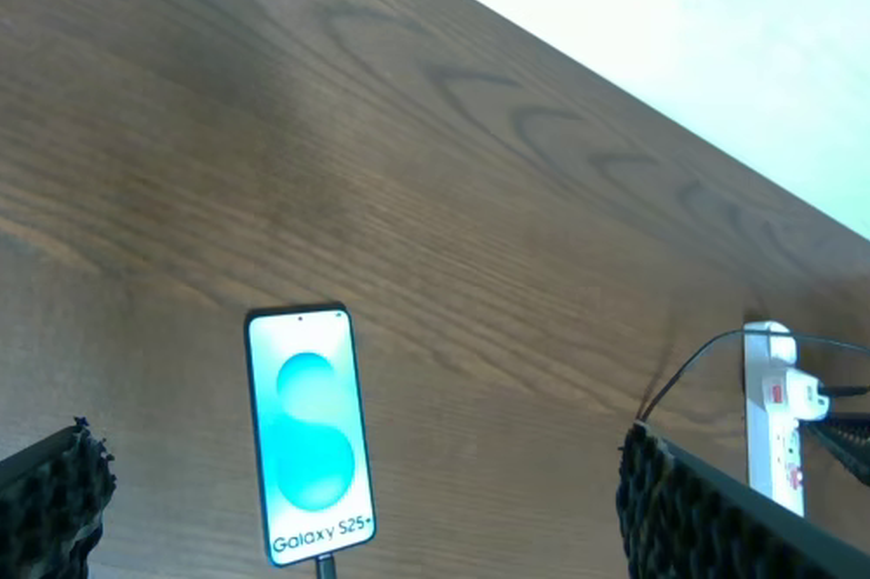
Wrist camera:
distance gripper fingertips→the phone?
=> 286 millimeters
